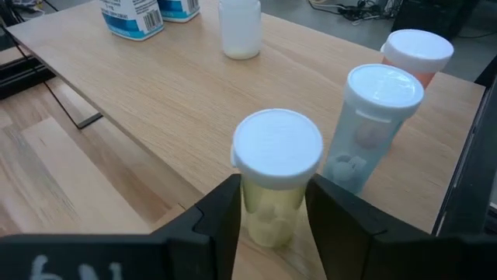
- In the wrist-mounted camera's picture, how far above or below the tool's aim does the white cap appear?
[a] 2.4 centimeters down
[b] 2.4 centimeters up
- b
